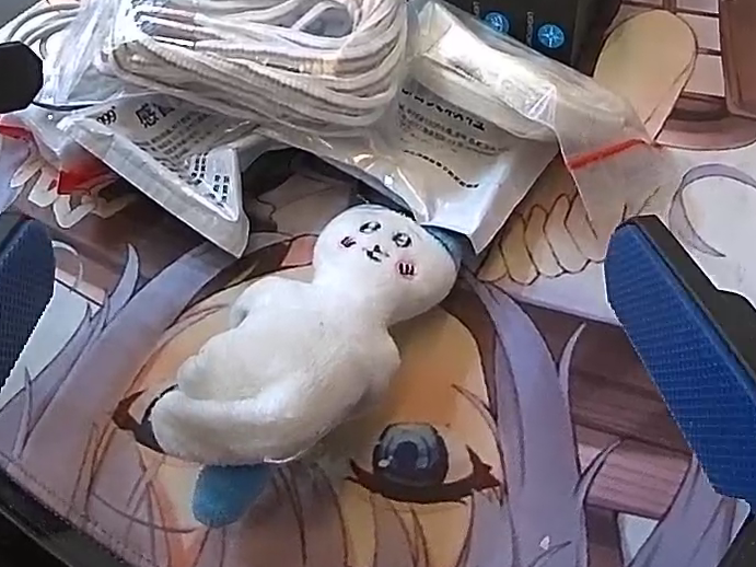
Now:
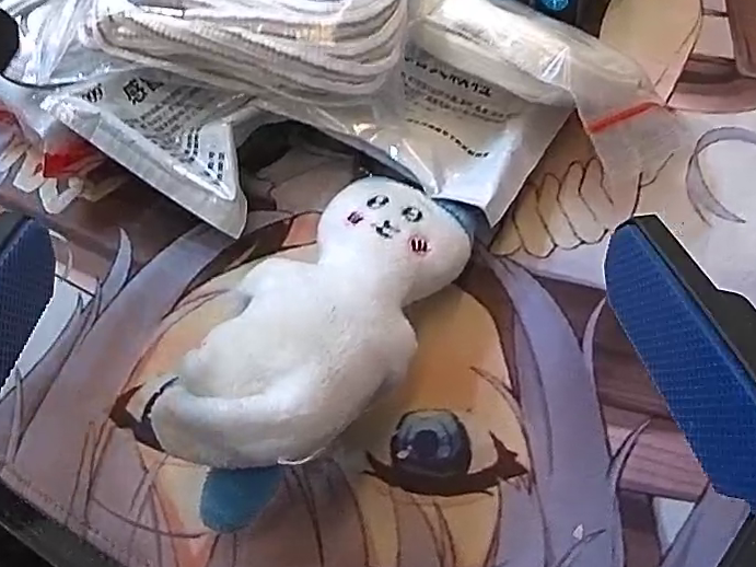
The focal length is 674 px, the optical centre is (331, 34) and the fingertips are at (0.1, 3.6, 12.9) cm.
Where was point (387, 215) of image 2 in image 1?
[378, 240]
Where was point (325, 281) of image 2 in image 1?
[316, 299]
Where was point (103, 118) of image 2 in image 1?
[116, 140]
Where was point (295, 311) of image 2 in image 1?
[287, 324]
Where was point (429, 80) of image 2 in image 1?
[426, 113]
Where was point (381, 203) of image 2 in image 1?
[373, 228]
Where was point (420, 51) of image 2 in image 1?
[418, 86]
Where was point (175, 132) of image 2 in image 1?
[183, 156]
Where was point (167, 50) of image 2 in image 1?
[179, 79]
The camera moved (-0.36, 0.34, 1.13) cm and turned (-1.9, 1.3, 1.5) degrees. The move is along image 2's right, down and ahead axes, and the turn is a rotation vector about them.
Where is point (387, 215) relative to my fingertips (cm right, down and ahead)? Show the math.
In image 1: (378, 240)
Lens distortion: small
Without the rotation = (378, 240) rotated by (1.9, -1.3, -1.5) degrees = (367, 214)
Shift in x = 367 - 387 = -20 px
Pixels from centre = 367 - 331 = 36 px
Depth = (focal length * move right - pixels from centre * move ahead) / shift = (674 * (-0.36) - 36 * 1.13) / (-20) = (-242.64 - 40.68) / (-20) = -283.32 / (-20) = 14.2 cm
Right of the camera = (x - centre x) * depth / focal length = (387 - 331) * 14.2 / 674 = 1.2 cm
Down from the camera = (y - centre y) * depth / focal length = (215 - 34) * 14.2 / 674 = 3.8 cm
From the fingertips = (right, down, depth) - fingertips = (1.2, 3.8, 14.2) - (0.1, 3.6, 12.9) = (1.1, 0.2, 1.3) cm
Between the fingers? maybe
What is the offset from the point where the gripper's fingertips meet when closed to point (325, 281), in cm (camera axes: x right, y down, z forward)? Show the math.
In image 1: (316, 299)
Lens distortion: small
Without the rotation = (316, 299) rotated by (1.9, -1.3, -1.5) degrees = (308, 274)
Shift in x = 308 - 325 = -17 px
Pixels from centre = 308 - 331 = -23 px
Depth = (focal length * move right - pixels from centre * move ahead) / shift = (674 * (-0.36) - (-23) * 1.13) / (-17) = (-242.64 - (-25.99)) / (-17) = -216.65 / (-17) = 12.7 cm
Right of the camera ≈ -0.1 cm
Down from the camera ≈ 4.9 cm
From the fingertips = (right, down, depth) - fingertips = (-0.1, 4.9, 12.7) - (0.1, 3.6, 12.9) = (-0.2, 1.3, -0.2) cm
Between the fingers? maybe
